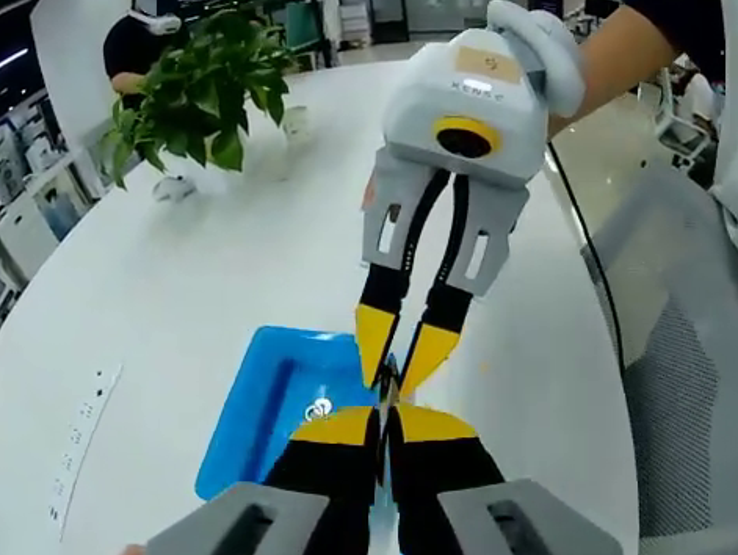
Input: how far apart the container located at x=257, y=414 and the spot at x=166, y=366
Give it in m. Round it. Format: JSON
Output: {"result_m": 0.15}
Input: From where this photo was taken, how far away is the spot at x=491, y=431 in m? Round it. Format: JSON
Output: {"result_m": 0.25}
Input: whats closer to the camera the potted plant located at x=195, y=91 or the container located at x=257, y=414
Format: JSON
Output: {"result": "container"}
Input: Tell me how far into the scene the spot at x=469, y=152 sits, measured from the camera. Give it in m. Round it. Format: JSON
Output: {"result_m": 0.13}
